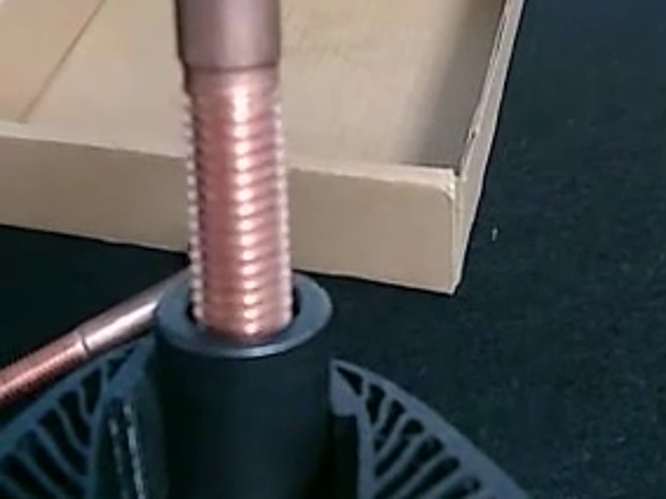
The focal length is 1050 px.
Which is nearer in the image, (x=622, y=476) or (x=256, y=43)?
(x=256, y=43)

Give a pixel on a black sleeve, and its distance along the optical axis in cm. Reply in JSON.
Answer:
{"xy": [238, 460], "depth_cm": 11.6}

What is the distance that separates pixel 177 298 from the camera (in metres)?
0.12

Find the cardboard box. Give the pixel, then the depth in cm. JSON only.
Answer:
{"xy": [381, 78], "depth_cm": 35.0}

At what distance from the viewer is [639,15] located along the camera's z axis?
1.201ft

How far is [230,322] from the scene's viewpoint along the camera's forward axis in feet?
0.36

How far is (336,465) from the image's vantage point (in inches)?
4.90

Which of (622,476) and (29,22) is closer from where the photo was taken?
(622,476)

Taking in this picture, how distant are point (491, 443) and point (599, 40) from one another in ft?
0.54

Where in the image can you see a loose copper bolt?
[78,352]

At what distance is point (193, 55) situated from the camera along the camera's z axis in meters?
0.10

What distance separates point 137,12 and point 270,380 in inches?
11.48

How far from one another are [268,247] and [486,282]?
18.8cm

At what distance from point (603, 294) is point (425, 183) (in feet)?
0.21

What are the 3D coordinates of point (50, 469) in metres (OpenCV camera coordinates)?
(-0.028, 0.022, 0.107)

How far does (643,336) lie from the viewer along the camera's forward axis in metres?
0.28

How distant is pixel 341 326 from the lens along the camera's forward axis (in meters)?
0.28

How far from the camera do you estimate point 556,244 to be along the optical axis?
0.30m

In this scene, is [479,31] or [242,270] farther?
[479,31]

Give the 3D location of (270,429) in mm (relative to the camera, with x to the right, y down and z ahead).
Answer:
(-7, 20, 115)
